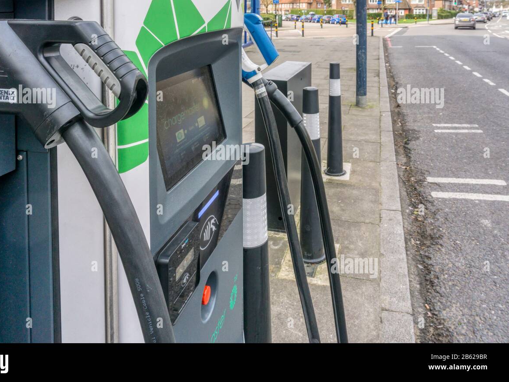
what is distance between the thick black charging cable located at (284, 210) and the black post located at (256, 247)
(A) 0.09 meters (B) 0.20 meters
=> (B) 0.20 meters
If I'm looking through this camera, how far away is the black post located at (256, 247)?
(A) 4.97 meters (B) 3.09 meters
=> (B) 3.09 meters
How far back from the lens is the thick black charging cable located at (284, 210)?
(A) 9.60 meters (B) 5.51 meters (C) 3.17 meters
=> (C) 3.17 meters
